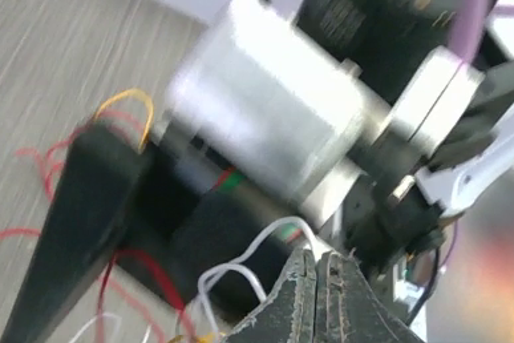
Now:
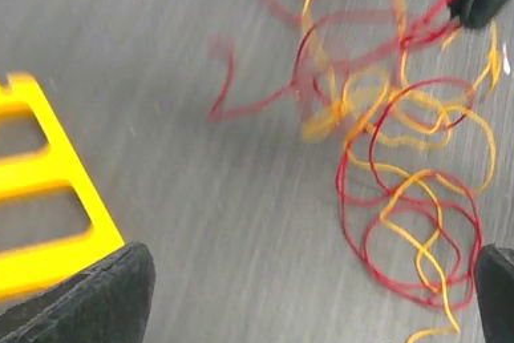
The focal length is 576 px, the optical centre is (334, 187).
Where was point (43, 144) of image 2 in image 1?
out of view
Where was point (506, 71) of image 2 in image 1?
hidden
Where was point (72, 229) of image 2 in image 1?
out of view
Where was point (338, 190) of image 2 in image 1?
hidden
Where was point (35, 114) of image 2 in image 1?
out of view
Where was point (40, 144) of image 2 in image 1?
out of view
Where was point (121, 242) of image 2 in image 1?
out of view
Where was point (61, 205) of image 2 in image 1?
out of view
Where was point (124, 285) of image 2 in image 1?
on the gripper
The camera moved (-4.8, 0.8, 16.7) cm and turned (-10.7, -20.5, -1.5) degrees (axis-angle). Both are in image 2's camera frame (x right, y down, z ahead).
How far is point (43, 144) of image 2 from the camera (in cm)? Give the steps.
Match in image 1: out of view, so can't triangulate
Depth ≈ 33.7 cm
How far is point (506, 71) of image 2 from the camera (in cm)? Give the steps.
Match in image 1: hidden, so can't triangulate
Depth ≈ 43.2 cm
